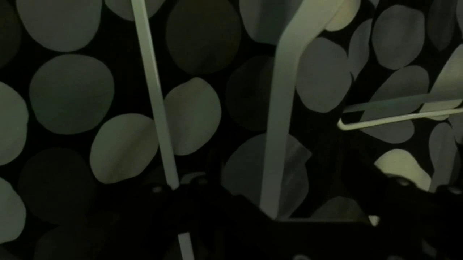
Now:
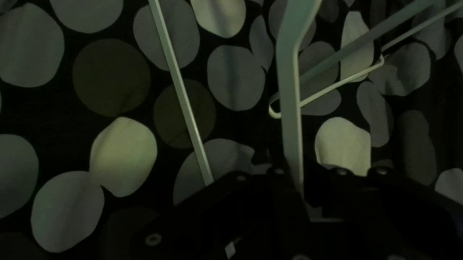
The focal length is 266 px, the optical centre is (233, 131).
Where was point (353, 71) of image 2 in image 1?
[436, 107]
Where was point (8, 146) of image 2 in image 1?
[91, 69]
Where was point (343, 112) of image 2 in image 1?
[411, 147]
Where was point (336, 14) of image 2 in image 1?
[447, 43]
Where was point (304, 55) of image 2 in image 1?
[397, 75]
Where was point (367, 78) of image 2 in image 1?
[447, 120]
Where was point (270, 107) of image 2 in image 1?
[340, 117]
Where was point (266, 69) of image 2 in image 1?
[354, 77]
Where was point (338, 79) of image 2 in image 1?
[417, 111]
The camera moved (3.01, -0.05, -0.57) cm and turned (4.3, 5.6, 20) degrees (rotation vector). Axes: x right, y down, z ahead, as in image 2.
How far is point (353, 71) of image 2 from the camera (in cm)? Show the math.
In image 1: (436, 107)
Lens distortion: small
Corrected for the turn = (436, 107) rotated by (-4.3, -5.6, -20) degrees = (381, 69)
Disparity in x = 381 - 353 = 28 px
Pixels from centre = 381 - 233 = 148 px
Depth = (focal length × move right - pixels from centre × move ahead) / disparity = (266 × 3.01 - 148 × (-0.57)) / 28 = (800.66 - (-84.36)) / 28 = 885.02 / 28 = 31.6 cm
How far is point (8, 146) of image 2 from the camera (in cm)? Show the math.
In image 1: (91, 69)
Lens distortion: small
Corrected for the turn = (91, 69) rotated by (-4.3, -5.6, -20) degrees = (47, 146)
Disparity in x = 47 - 8 = 39 px
Pixels from centre = 47 - 233 = -186 px
Depth = (focal length × move right - pixels from centre × move ahead) / disparity = (266 × 3.01 - (-186) × (-0.57)) / 39 = (800.66 - 106.02) / 39 = 694.64 / 39 = 17.8 cm
